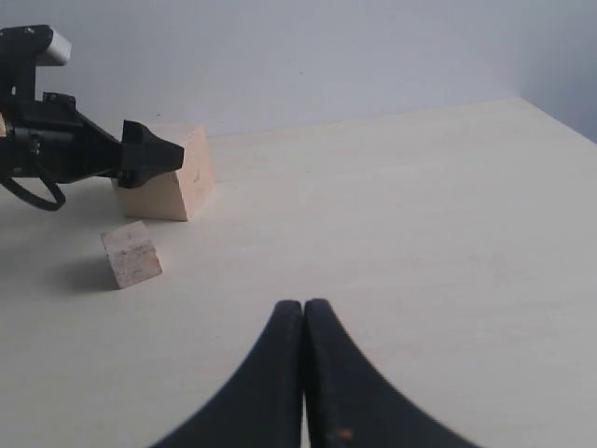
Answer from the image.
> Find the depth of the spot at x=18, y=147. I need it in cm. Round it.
32 cm
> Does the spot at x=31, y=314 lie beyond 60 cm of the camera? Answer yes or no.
no
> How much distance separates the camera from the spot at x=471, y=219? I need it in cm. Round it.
45 cm
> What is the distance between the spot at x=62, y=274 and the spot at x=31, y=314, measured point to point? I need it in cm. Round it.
5 cm
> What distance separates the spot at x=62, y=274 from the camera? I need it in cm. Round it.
43 cm
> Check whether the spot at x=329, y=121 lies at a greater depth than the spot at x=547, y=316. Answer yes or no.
yes
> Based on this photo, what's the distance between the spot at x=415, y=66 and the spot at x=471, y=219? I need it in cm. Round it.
29 cm
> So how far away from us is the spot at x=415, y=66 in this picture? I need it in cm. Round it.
65 cm
